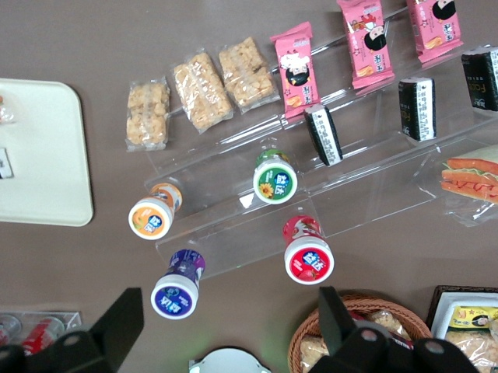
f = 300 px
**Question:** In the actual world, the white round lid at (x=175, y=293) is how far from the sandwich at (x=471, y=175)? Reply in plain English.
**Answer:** The straight-line distance between the white round lid at (x=175, y=293) and the sandwich at (x=471, y=175) is 37.2 centimeters.

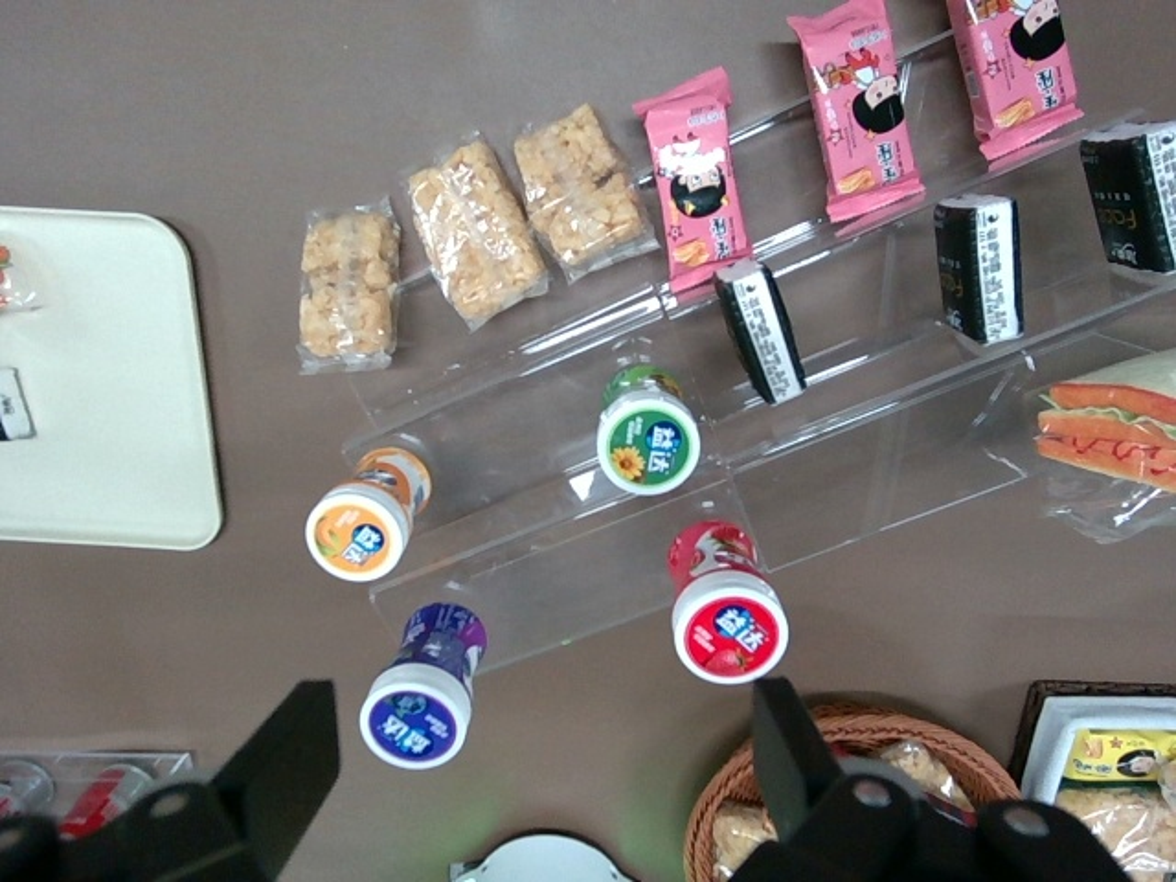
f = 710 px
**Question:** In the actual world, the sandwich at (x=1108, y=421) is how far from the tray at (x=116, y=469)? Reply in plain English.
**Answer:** The straight-line distance between the sandwich at (x=1108, y=421) and the tray at (x=116, y=469) is 67.9 centimeters.

